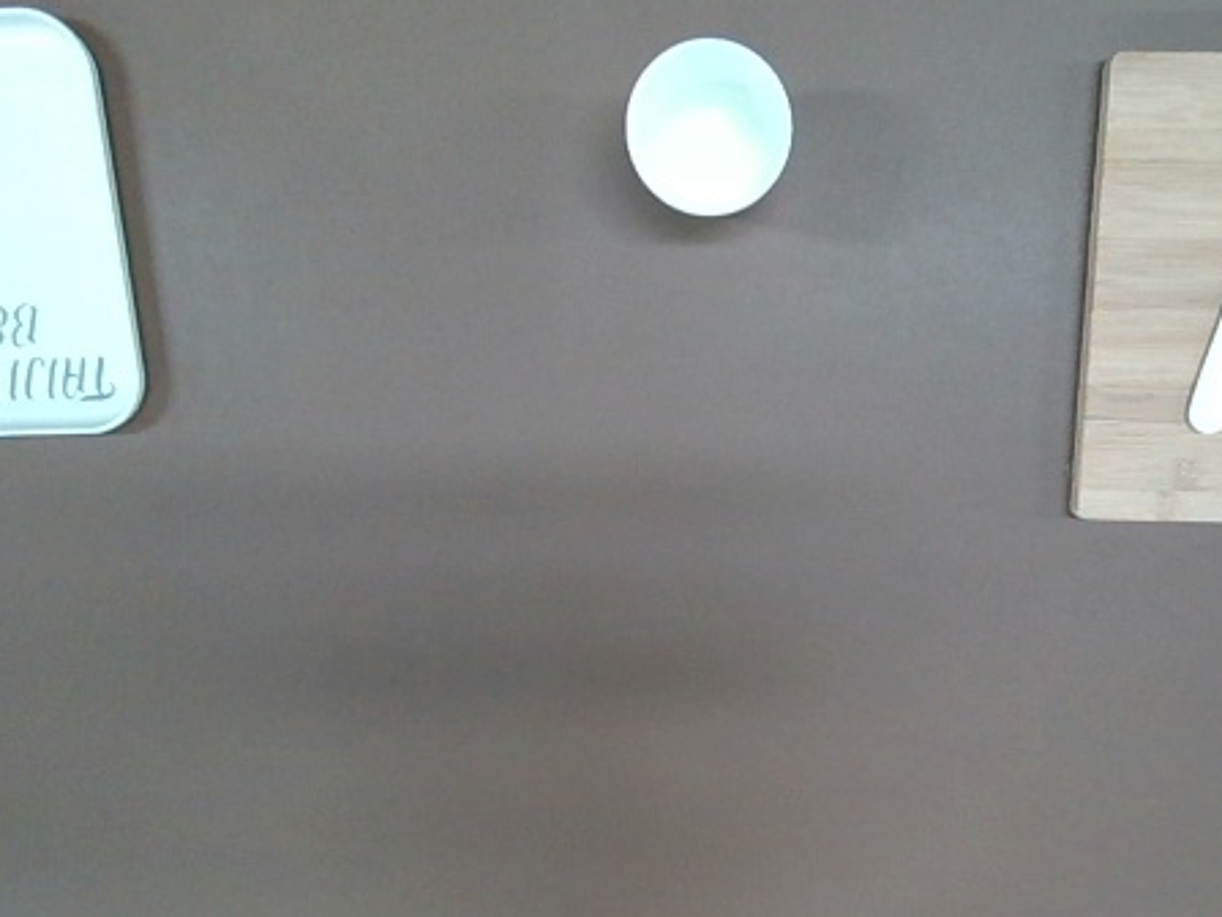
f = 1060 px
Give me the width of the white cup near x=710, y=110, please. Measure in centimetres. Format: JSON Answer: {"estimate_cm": 7.6}
